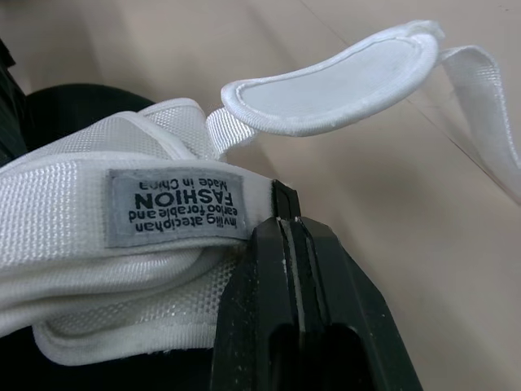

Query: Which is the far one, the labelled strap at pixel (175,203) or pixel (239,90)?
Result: Pixel (239,90).
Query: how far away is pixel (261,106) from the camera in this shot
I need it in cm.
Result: 10.3 cm.
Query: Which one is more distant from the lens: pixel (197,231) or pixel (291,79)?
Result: Pixel (291,79).
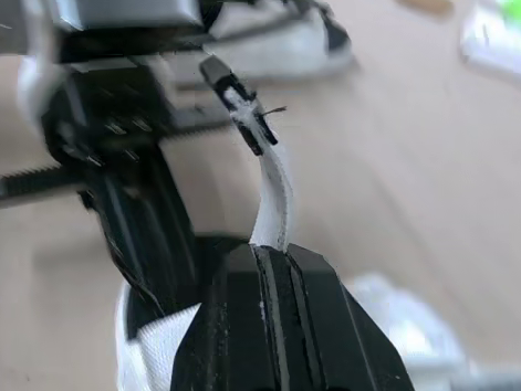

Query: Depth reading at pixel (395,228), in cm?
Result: 26.7 cm.
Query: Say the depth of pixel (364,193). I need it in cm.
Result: 28.4 cm.
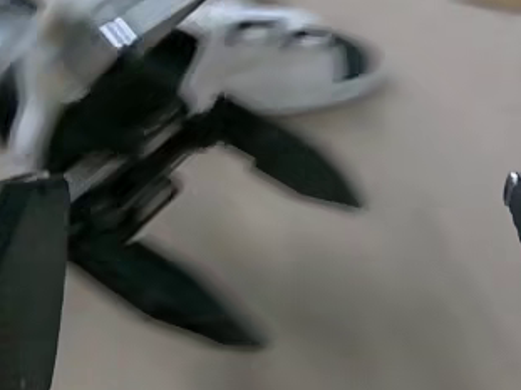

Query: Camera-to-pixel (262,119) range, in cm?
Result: 27.2 cm.
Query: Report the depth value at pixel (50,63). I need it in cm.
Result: 21.2 cm.
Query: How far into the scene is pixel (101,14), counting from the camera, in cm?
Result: 19.8 cm.
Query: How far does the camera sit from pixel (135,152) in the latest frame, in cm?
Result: 23.3 cm.
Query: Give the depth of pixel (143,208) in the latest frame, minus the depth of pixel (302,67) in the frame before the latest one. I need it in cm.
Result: -10.7 cm.
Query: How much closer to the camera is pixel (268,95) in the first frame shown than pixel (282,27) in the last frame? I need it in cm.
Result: 29.9 cm.
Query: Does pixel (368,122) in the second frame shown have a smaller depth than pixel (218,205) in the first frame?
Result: Nope.
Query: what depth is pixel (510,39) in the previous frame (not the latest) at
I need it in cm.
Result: 46.7 cm.
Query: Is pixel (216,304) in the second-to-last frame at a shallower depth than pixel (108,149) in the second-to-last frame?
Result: Yep.
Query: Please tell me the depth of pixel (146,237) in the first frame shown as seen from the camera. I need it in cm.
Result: 6.9 cm.
